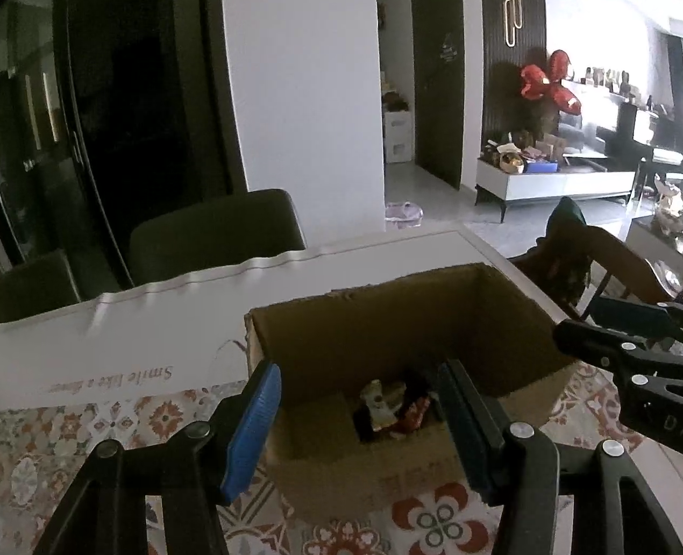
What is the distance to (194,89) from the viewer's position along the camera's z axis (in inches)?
43.83

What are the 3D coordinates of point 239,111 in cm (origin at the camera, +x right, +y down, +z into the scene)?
(-39.8, -63.2, 111.0)

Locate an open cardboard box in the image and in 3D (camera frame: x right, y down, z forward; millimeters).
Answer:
[405,342], at (65, 66, 331)

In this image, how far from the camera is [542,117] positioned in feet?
6.64

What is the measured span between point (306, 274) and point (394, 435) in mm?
344

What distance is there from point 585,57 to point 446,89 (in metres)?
1.45

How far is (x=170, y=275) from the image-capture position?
0.62 m

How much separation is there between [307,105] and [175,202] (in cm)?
75.3

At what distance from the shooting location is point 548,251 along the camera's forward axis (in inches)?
24.40

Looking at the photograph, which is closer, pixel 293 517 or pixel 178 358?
pixel 293 517

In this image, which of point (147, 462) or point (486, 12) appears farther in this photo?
point (486, 12)

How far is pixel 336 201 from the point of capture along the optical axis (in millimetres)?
1443

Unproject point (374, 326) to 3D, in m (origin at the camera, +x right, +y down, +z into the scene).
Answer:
(0.031, 0.046, 0.308)

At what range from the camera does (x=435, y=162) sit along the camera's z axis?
3.06m

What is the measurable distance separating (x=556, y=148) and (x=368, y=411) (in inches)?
104.87

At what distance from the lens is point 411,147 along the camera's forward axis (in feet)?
11.13

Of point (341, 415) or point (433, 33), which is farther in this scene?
point (433, 33)

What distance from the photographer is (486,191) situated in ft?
7.60
